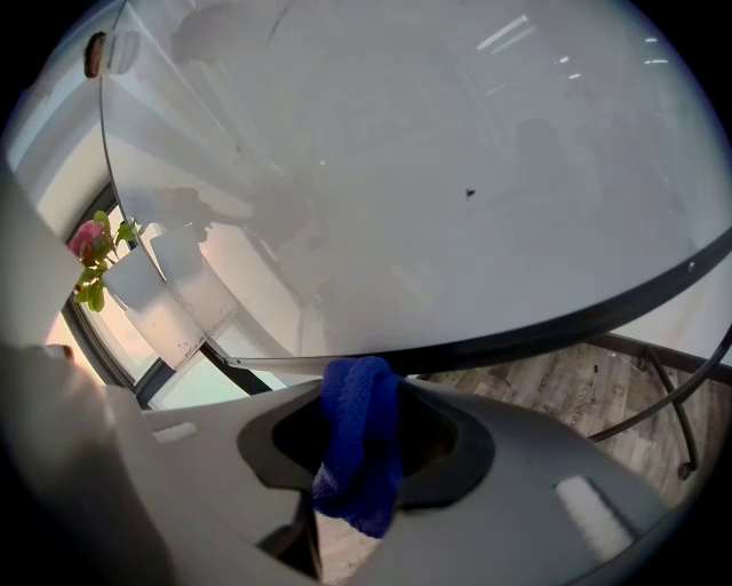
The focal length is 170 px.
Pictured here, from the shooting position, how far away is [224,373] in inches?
9.69

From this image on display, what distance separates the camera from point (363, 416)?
0.071m

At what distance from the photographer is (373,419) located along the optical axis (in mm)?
82

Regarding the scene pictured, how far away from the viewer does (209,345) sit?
0.224 metres

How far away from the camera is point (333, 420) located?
0.233 feet

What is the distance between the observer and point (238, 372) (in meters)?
0.271

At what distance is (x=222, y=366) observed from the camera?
0.803ft
